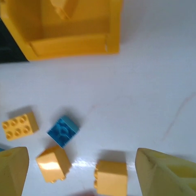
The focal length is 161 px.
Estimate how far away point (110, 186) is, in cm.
20.5
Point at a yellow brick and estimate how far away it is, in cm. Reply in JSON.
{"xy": [110, 176], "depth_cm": 20.4}
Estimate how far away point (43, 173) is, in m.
0.23
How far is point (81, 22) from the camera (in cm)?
22.2
